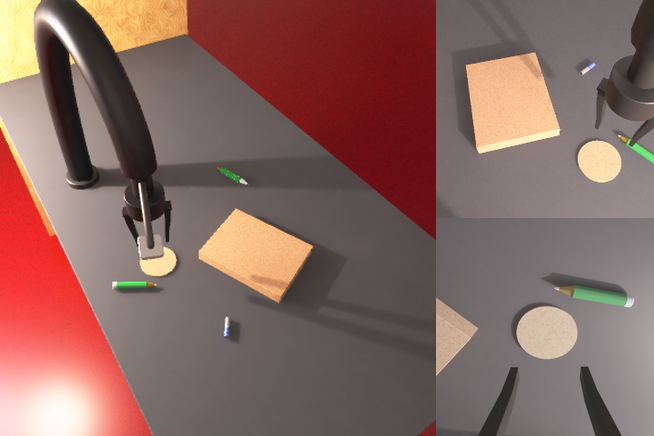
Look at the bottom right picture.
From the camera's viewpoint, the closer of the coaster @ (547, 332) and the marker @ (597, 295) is the marker.
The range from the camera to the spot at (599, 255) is 204 mm.
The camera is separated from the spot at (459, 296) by 235 mm.
